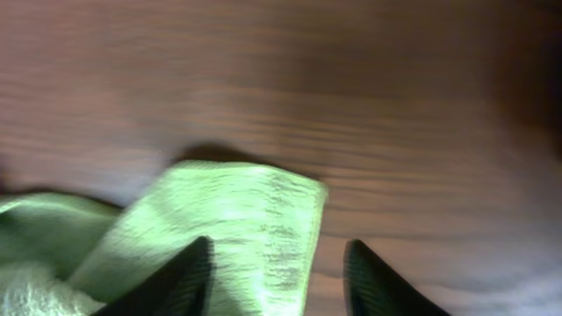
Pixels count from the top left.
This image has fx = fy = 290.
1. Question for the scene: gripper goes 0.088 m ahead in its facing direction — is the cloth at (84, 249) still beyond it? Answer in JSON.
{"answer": false}
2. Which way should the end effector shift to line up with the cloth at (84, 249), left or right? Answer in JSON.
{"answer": "left"}
